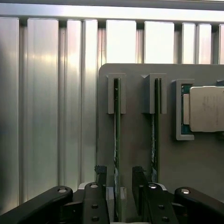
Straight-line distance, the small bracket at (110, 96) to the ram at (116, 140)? 1.6 inches
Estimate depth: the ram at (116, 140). 6.7 inches
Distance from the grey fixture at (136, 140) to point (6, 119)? 5.3 inches
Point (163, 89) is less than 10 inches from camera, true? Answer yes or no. yes
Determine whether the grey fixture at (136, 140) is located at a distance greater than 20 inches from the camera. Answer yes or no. no
